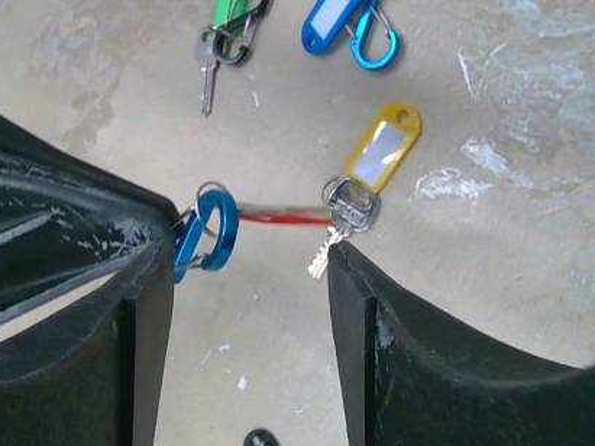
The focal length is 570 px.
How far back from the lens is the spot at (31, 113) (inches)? 16.9 inches.
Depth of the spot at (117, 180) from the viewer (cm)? Approximately 16.7 centimetres.
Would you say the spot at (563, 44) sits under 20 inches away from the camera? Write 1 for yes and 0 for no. 1
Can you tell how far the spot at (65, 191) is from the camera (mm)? 155 millimetres or so.
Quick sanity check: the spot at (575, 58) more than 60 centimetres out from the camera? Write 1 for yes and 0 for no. 0
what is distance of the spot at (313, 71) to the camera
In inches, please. Its depth is about 11.7 inches.
